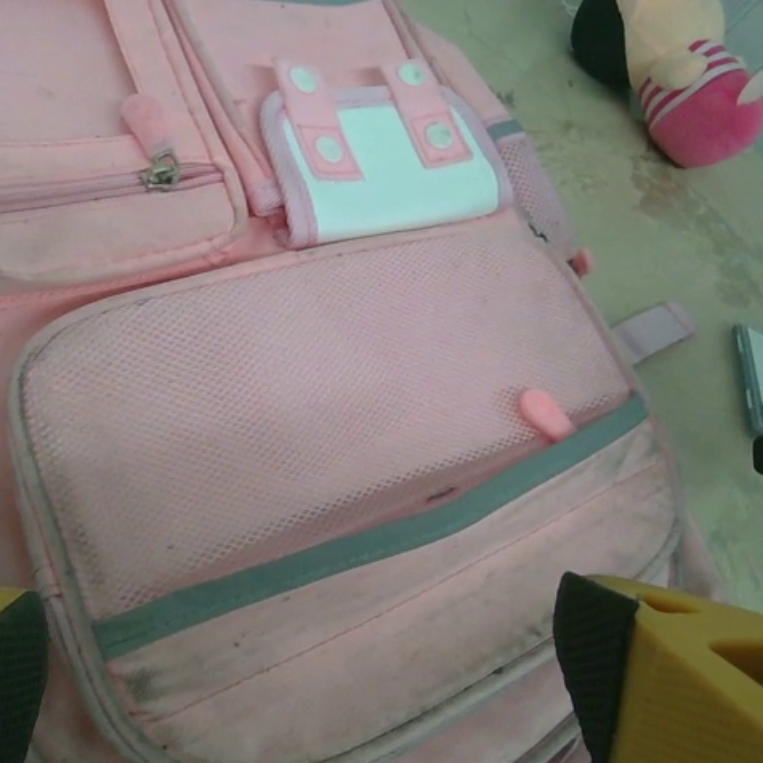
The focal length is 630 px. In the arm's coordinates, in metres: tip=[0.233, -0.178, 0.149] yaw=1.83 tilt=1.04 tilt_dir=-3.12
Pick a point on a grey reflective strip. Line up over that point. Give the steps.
Grey reflective strip: at (167, 616)
Where the gripper would land: (185, 662)
Gap right in the picture ≈ -0.006 m
Gap up in the picture ≈ 0.010 m
Picture right, in the arm's axes = (cos(yaw), sin(yaw)) = (cos(1.83), sin(1.83)) = (-0.256, 0.967)
Picture up, in the arm's axes = (-sin(yaw), cos(yaw)) = (-0.967, -0.256)
Move = gap right × picture right + gap up × picture up = -0.006 × (-0.256, 0.967) + 0.010 × (-0.967, -0.256) = (-0.008, -0.008) m
Target = tip + move = (0.233, -0.178) + (-0.008, -0.008) = (0.225, -0.186) m
Distance to move = √((-0.008)² + (-0.008)²) = 0.011 m
Lined up before moving (within 0.02 m)? 0.011 < 0.02, so yes
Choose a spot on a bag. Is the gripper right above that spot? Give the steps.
Bag: at (289, 407)
Where the gripper would land: (185, 662)
Gap right in the picture ≈ 0.024 m
Gap up in the picture ≈ 0.072 m
Picture right, in the arm's axes = (cos(yaw), sin(yaw)) = (cos(1.83), sin(1.83)) = (-0.256, 0.967)
Picture up, in the arm's axes = (-sin(yaw), cos(yaw)) = (-0.967, -0.256)
Move = gap right × picture right + gap up × picture up = 0.024 × (-0.256, 0.967) + 0.072 × (-0.967, -0.256) = (-0.076, 0.005) m
Target = tip + move = (0.233, -0.178) + (-0.076, 0.005) = (0.157, -0.173) m
Distance to move = √((-0.076)² + 0.005²) = 0.076 m
Lined up (within 0.02 m)? 0.076 ≥ 0.02, so no
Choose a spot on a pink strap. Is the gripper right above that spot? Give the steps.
Pink strap: at (667, 324)
Where the gripper would land: (185, 662)
Gap right in the picture ≈ 0.311 m
Gap up in the picture ≈ 0.224 m
Picture right, in the arm's axes = (cos(yaw), sin(yaw)) = (cos(1.83), sin(1.83)) = (-0.256, 0.967)
Picture up, in the arm's axes = (-sin(yaw), cos(yaw)) = (-0.967, -0.256)
Move = gap right × picture right + gap up × picture up = 0.311 × (-0.256, 0.967) + 0.224 × (-0.967, -0.256) = (-0.296, 0.243) m
Target = tip + move = (0.233, -0.178) + (-0.296, 0.243) = (-0.063, 0.065) m
Distance to move = √((-0.296)² + 0.243²) = 0.383 m
Lined up (within 0.02 m)? 0.383 ≥ 0.02, so no
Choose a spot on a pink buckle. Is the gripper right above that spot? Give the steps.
Pink buckle: at (428, 116)
Where the gripper would land: (185, 662)
Gap right in the picture ≈ 0.086 m
Gap up in the picture ≈ 0.230 m
Picture right, in the arm's axes = (cos(yaw), sin(yaw)) = (cos(1.83), sin(1.83)) = (-0.256, 0.967)
Picture up, in the arm's axes = (-sin(yaw), cos(yaw)) = (-0.967, -0.256)
Move = gap right × picture right + gap up × picture up = 0.086 × (-0.256, 0.967) + 0.230 × (-0.967, -0.256) = (-0.244, 0.024) m
Target = tip + move = (0.233, -0.178) + (-0.244, 0.024) = (-0.011, -0.154) m
Distance to move = √((-0.244)² + 0.024²) = 0.245 m
Lined up (within 0.02 m)? 0.245 ≥ 0.02, so no
